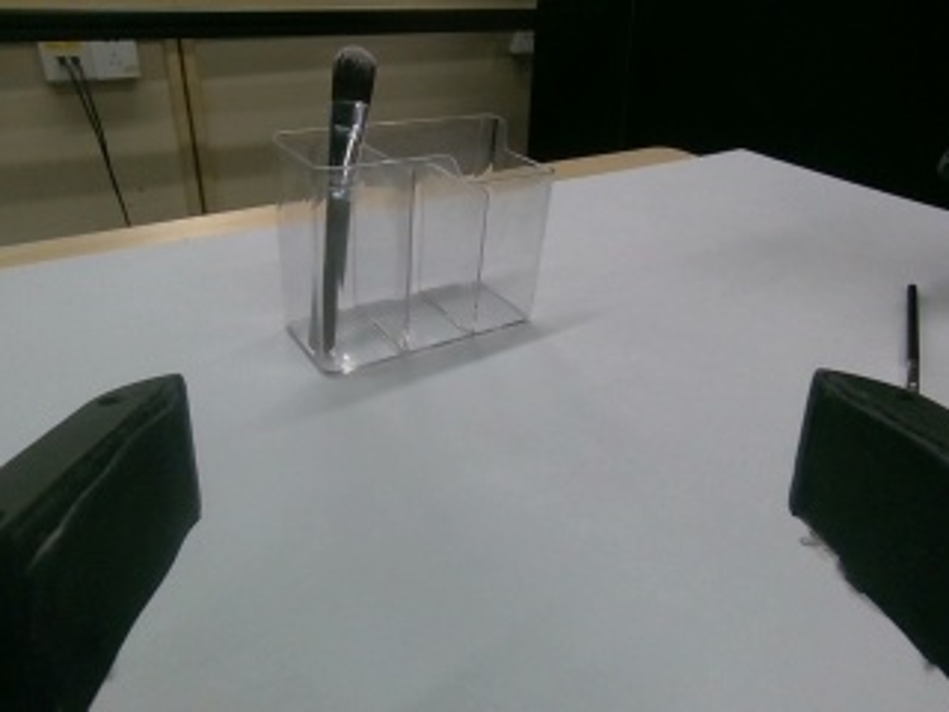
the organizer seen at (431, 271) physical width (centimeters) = 13
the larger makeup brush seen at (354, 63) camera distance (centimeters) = 29
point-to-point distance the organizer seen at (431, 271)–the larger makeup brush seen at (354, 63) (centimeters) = 10
